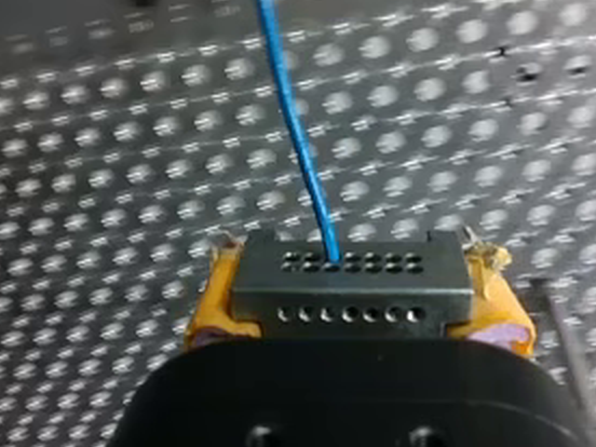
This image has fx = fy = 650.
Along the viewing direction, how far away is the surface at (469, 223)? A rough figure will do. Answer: about 0.29 m
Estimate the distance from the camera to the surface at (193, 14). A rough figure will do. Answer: about 0.29 m
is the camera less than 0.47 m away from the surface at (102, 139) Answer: yes
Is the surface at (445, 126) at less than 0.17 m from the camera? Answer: no
